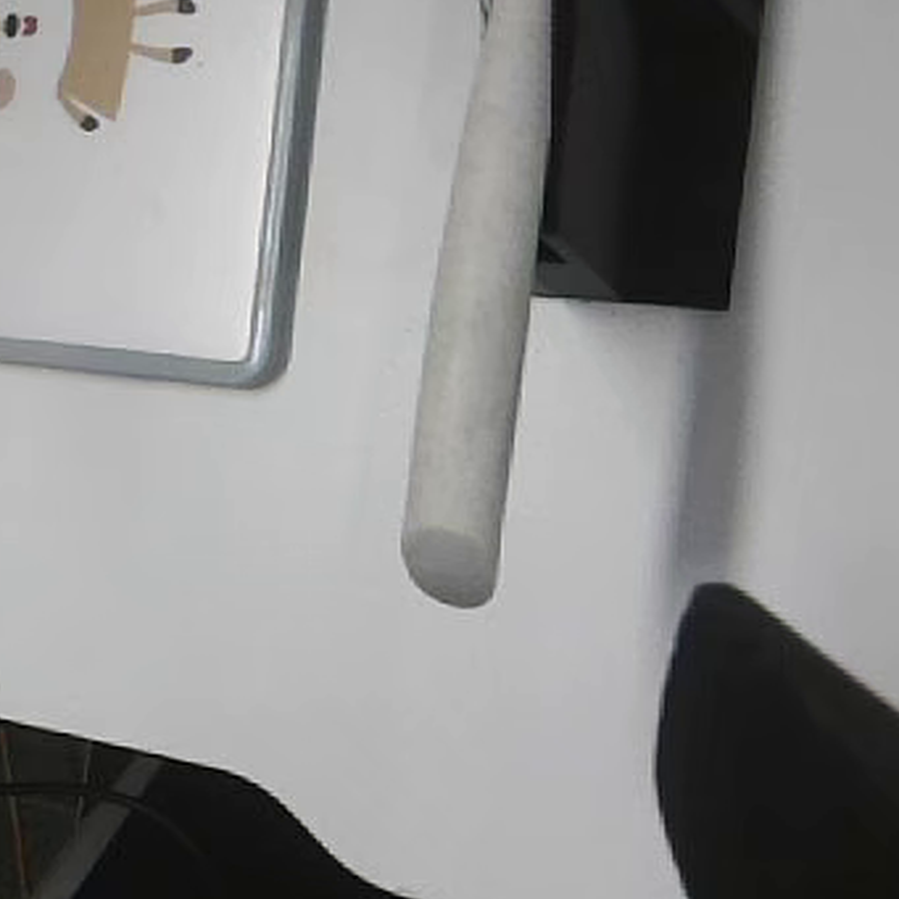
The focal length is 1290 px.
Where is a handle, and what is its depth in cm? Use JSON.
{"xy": [481, 307], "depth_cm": 24.1}
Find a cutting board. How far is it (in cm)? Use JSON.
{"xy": [112, 222], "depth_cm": 42.3}
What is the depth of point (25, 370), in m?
0.439
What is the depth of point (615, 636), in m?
0.375
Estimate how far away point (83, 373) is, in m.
0.431
